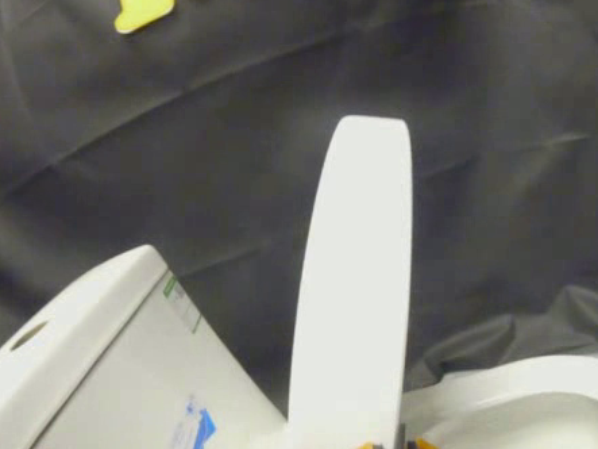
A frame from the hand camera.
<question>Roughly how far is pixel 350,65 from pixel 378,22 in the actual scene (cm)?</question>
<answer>13</answer>
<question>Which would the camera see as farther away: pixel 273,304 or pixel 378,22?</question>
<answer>pixel 273,304</answer>
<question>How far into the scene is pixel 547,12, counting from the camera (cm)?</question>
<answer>75</answer>
